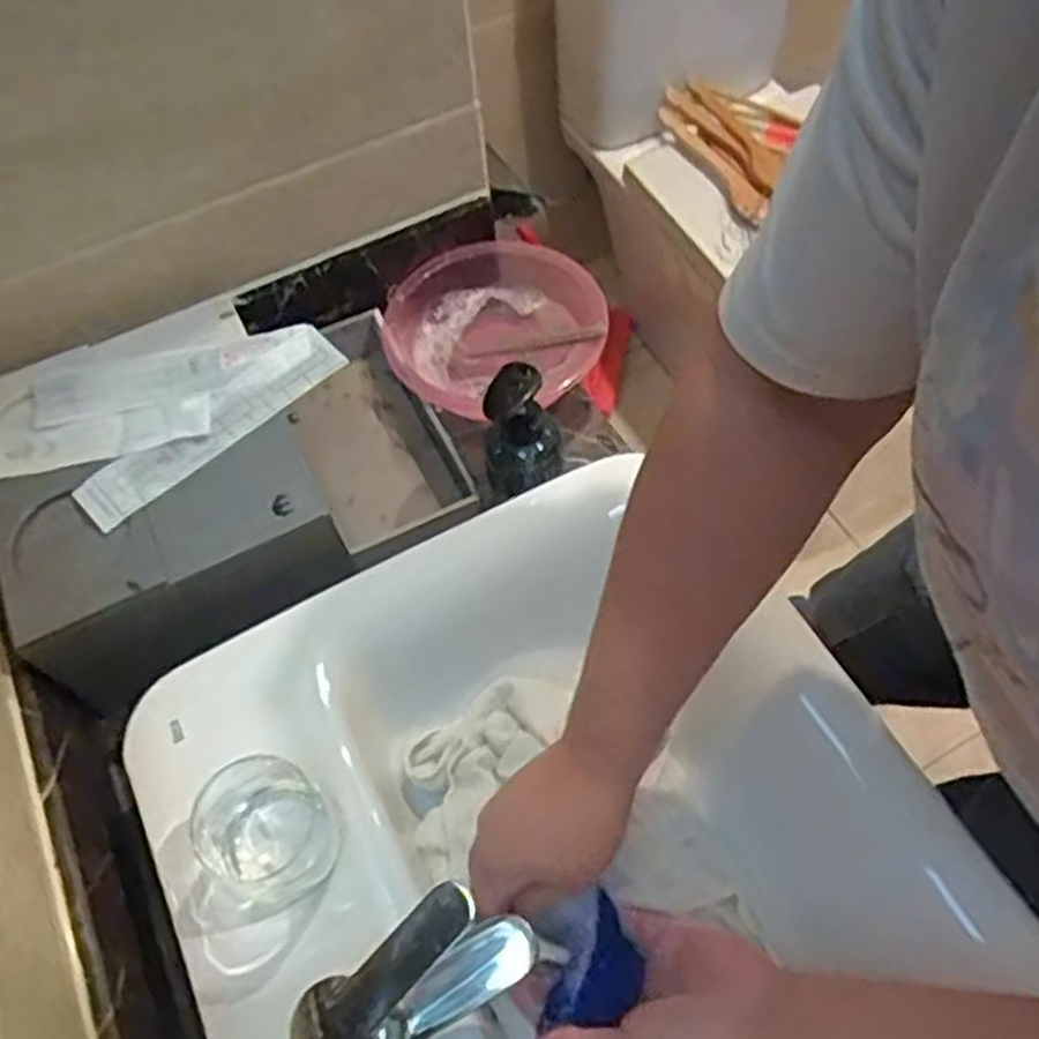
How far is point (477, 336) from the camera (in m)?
0.792
